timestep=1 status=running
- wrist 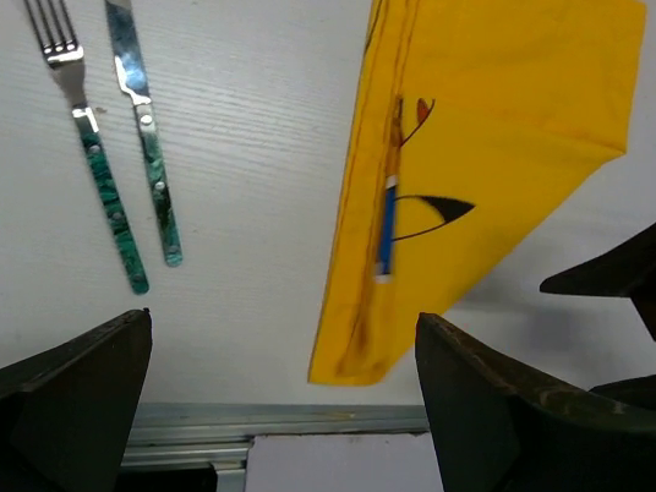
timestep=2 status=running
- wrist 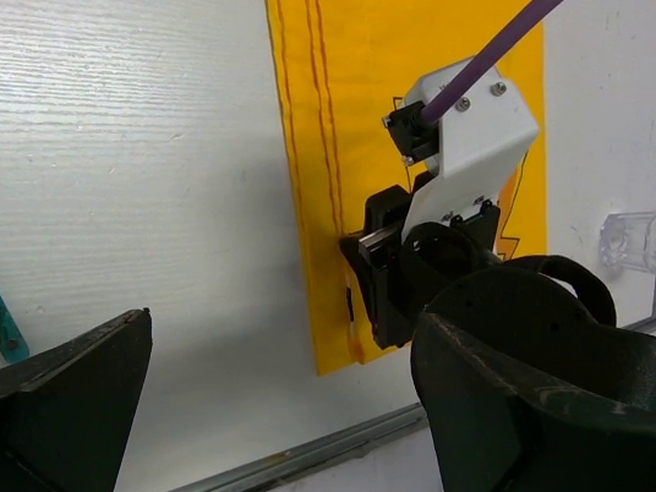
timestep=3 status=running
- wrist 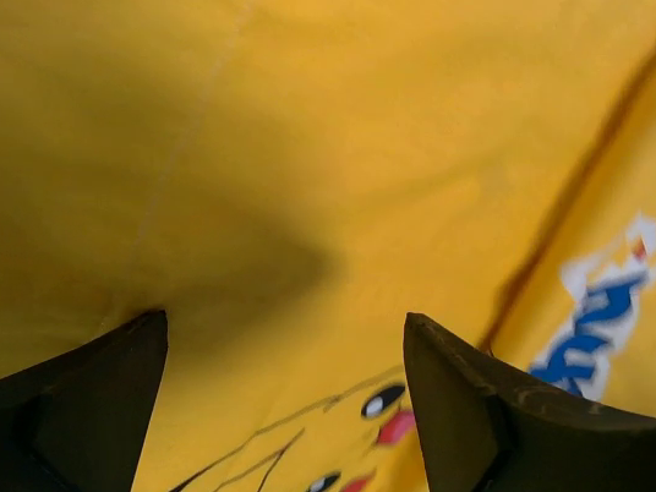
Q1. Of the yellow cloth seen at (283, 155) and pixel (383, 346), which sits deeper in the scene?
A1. pixel (383, 346)

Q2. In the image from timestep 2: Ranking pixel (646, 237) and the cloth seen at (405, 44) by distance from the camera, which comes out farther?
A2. pixel (646, 237)

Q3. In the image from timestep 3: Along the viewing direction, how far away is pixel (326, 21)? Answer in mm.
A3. roughly 119 mm

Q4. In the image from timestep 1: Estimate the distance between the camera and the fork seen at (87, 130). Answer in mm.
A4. roughly 316 mm

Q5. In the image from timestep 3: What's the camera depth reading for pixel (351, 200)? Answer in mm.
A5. roughly 161 mm

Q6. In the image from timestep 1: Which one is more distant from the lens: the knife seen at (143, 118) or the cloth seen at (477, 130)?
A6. the cloth

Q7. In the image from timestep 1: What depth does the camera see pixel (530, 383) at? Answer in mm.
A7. roughly 90 mm

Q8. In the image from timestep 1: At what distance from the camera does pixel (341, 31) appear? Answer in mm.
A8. roughly 386 mm

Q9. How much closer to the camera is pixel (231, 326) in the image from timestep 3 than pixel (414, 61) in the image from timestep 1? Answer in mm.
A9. 247 mm

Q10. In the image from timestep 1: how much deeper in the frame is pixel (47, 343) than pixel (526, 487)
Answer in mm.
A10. roughly 244 mm

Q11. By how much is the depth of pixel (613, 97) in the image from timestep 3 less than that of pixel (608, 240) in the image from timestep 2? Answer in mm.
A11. 386 mm

